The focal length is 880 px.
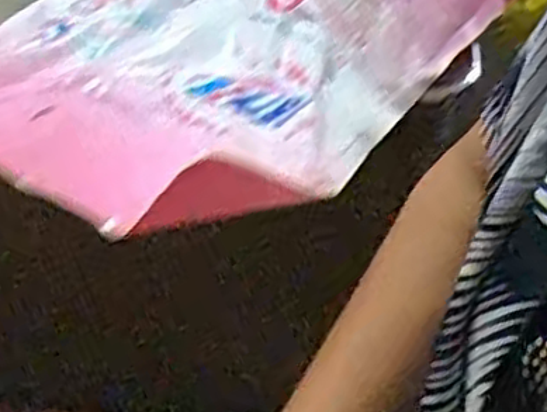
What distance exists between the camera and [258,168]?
435 millimetres

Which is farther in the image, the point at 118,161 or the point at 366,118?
the point at 366,118

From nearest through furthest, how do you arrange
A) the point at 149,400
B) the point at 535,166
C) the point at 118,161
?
the point at 535,166, the point at 118,161, the point at 149,400

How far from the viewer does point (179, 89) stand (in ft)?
1.55

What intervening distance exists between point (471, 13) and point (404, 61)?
2.20 inches

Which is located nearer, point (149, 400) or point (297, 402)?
point (297, 402)

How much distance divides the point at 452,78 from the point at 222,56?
0.480ft

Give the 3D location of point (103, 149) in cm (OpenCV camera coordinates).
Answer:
(-8.6, -2.8, 44.0)

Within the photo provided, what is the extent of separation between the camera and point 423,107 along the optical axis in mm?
530

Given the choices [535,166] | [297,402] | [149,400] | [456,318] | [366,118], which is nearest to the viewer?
[535,166]

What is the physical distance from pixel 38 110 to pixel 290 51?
141 millimetres

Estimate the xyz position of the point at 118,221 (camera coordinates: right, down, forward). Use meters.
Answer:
(-0.069, 0.007, 0.389)

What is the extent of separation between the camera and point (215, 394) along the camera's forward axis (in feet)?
3.07

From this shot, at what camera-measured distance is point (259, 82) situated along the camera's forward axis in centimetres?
47.5

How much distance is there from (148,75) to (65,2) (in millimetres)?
96

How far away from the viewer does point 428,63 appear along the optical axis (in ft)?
1.69

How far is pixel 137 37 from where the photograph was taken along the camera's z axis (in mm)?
503

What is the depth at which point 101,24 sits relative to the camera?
1.697 ft

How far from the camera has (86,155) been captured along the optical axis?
437mm

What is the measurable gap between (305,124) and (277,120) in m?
0.01

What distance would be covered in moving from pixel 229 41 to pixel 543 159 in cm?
25.2

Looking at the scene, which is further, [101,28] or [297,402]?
[101,28]

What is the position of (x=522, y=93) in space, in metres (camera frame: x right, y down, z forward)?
(0.090, -0.041, 0.324)
